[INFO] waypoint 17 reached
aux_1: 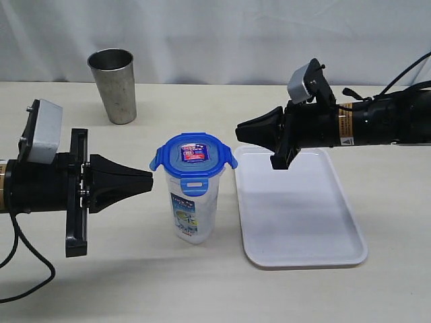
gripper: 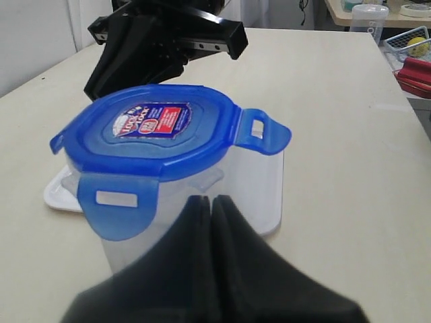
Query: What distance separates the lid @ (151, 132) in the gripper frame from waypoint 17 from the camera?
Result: 16.4 centimetres
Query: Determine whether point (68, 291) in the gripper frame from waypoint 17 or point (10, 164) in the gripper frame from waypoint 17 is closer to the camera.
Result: Point (68, 291) in the gripper frame from waypoint 17
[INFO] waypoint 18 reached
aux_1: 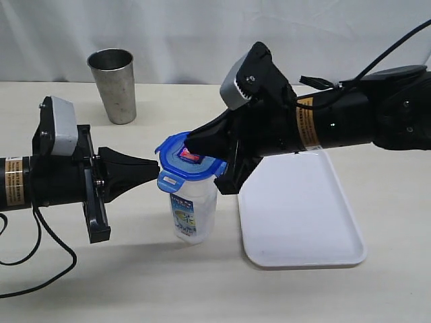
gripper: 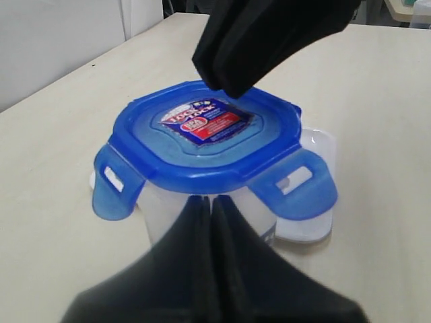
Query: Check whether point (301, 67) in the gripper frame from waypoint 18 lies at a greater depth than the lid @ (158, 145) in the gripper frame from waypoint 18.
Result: Yes
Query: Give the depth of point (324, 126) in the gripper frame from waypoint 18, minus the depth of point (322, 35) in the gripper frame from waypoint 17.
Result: -39.7 centimetres
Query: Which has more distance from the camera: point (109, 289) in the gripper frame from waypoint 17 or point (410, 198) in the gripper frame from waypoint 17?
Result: Point (410, 198) in the gripper frame from waypoint 17
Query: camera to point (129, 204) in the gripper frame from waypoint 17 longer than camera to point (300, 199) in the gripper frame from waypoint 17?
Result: No
